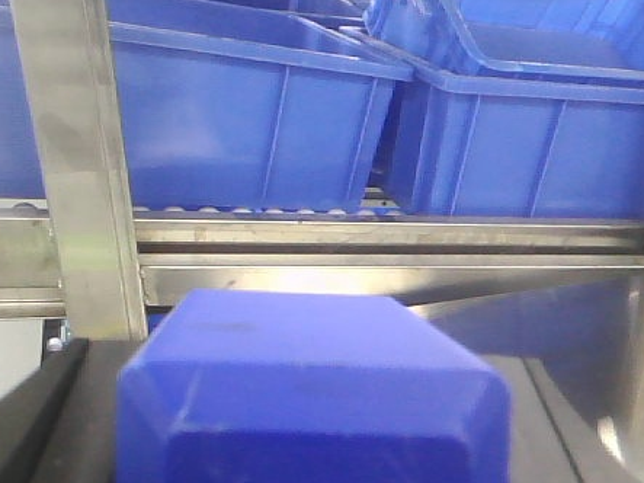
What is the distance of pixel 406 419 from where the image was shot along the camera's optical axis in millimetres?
73

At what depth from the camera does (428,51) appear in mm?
792

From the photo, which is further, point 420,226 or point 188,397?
point 420,226

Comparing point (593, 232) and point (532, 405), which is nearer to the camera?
point (532, 405)

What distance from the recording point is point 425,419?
0.073 metres

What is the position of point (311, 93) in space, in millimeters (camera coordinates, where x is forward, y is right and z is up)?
(721, -11, 148)

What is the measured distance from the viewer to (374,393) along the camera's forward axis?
0.076 metres

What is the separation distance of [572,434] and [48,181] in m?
0.514

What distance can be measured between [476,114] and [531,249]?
164 millimetres

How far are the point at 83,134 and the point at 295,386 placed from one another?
1.648 feet

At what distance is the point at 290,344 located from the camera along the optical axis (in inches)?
3.48

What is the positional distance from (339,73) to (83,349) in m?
0.643

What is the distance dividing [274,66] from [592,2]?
593 mm

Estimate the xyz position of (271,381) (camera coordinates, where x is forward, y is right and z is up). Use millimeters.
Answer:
(77, -5, -15)

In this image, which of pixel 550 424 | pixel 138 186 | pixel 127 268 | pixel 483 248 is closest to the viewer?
pixel 550 424

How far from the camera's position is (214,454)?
0.070 metres

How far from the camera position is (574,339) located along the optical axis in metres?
0.654

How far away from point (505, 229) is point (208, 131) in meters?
0.323

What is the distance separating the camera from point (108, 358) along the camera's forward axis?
4.18 inches

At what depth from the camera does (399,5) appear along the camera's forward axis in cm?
85.6

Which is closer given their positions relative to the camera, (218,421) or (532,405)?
(218,421)

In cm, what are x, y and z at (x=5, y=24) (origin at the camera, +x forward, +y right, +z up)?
(56.5, -25.3, 17.3)

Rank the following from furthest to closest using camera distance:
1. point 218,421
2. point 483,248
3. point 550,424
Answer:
1. point 483,248
2. point 550,424
3. point 218,421
